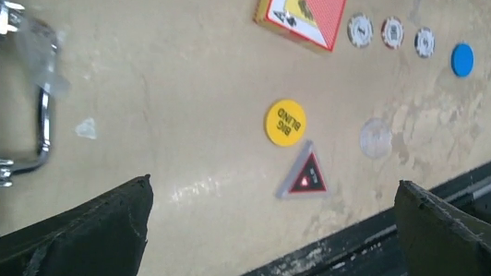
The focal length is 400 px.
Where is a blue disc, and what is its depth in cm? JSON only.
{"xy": [461, 53], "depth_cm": 59.3}
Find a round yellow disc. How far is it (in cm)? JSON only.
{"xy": [284, 119], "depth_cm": 42.1}
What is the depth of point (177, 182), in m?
0.37
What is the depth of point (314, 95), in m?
0.45
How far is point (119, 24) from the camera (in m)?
0.33
